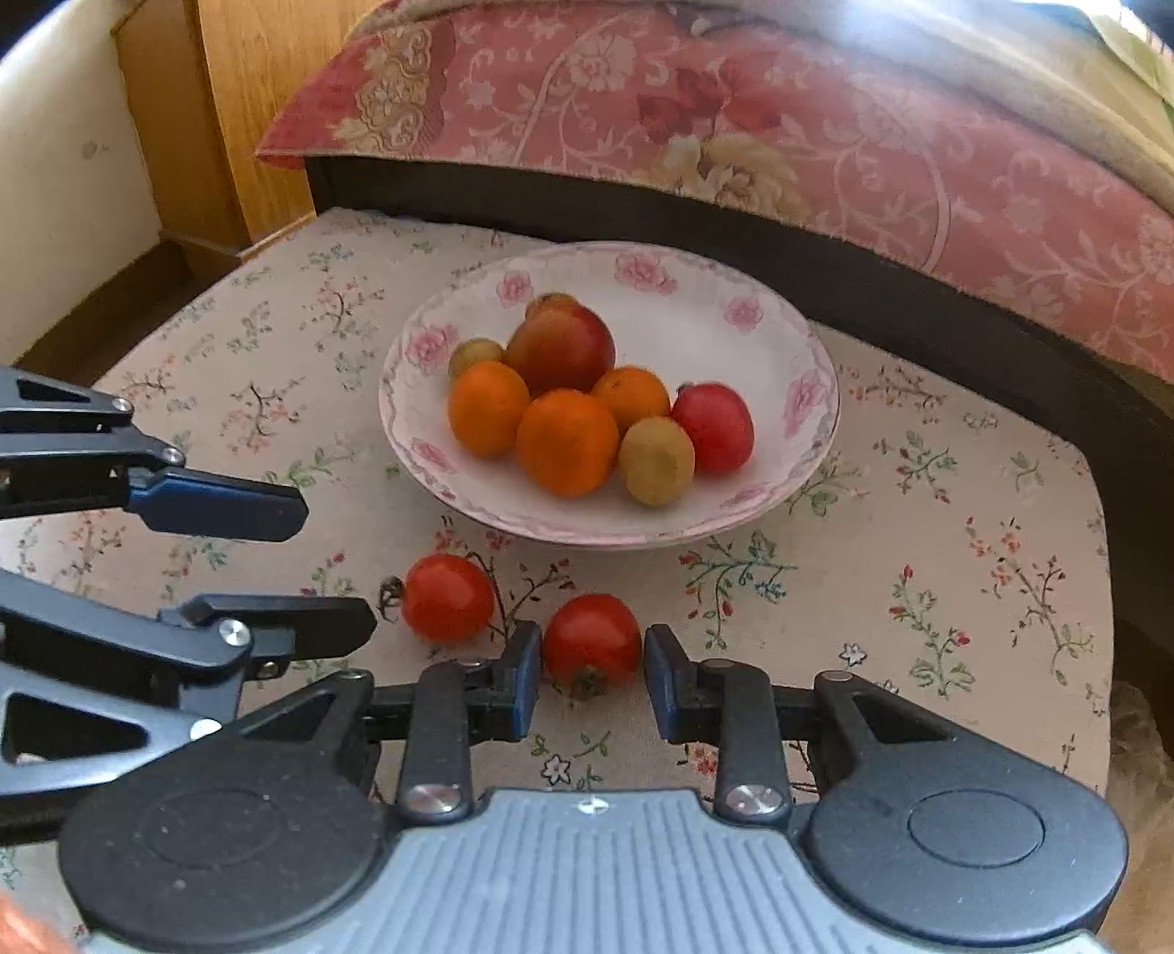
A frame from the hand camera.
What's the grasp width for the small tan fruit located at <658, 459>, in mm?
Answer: It measures about 25 mm.
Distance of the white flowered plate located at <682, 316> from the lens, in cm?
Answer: It's roughly 25.4 cm from the lens.
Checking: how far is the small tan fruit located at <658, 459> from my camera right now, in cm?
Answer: Roughly 17.5 cm.
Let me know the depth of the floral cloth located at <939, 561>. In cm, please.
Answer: 18.3 cm.
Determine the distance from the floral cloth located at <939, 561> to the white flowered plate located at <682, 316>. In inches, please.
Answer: That's roughly 6.4 in.
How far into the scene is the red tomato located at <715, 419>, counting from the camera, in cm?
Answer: Estimated at 18.6 cm.
